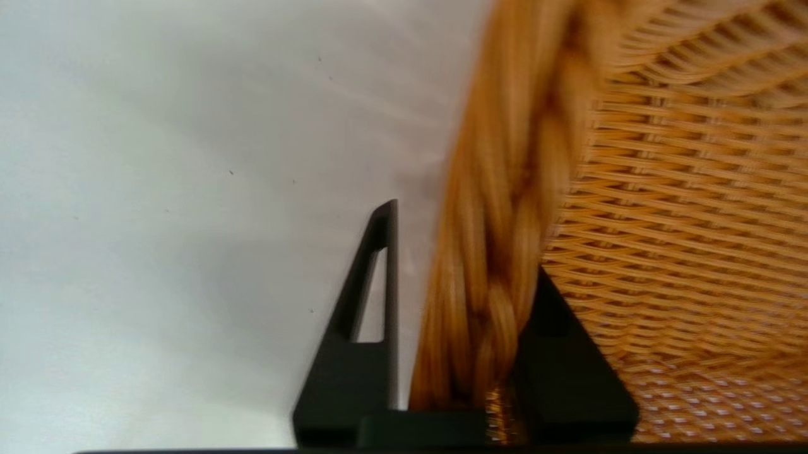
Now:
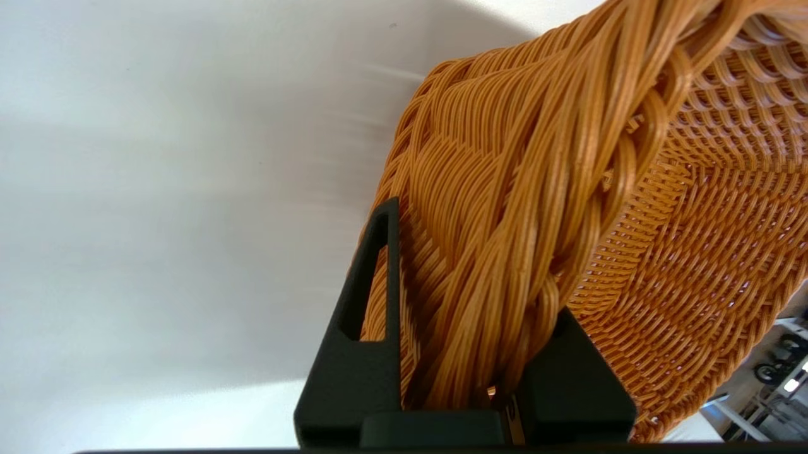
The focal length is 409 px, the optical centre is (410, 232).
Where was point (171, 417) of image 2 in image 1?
out of view
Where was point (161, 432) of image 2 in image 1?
out of view
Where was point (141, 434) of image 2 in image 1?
out of view
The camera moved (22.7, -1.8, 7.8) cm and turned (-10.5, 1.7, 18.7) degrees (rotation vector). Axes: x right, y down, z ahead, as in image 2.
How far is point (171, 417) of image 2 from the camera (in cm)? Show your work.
Same point in image 1: out of view, so can't triangulate
Estimated depth ≈ 21.1 cm
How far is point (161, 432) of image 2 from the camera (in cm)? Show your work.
Same point in image 1: out of view, so can't triangulate
Estimated depth ≈ 21.2 cm
